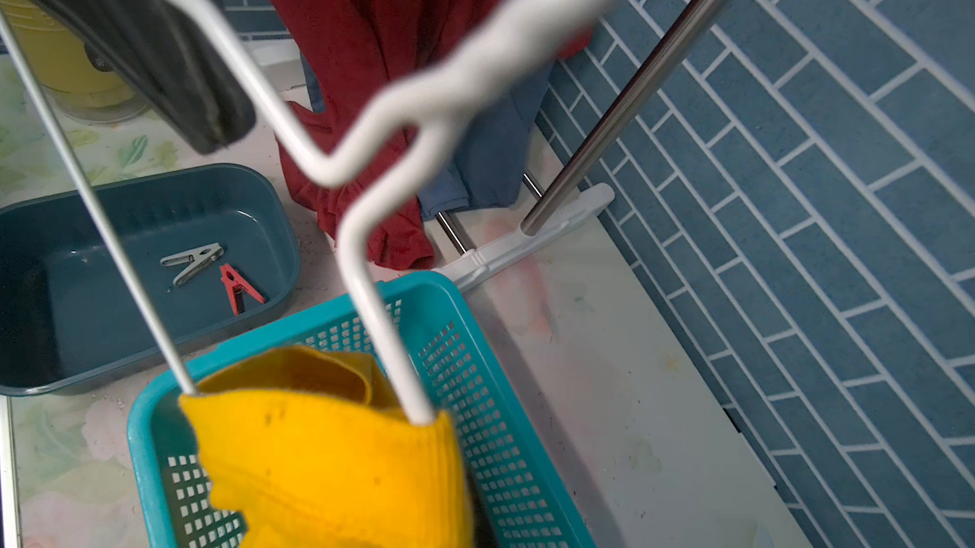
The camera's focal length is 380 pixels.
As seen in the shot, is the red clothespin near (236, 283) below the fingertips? No.
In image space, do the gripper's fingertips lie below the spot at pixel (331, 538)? No.
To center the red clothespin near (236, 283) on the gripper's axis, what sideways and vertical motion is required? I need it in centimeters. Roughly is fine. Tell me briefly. Shift 21 cm left and 11 cm down.
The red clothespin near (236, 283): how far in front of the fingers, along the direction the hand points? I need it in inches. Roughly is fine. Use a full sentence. The along-axis distance from the fingertips to the red clothespin near (236, 283) works out to 11 in.
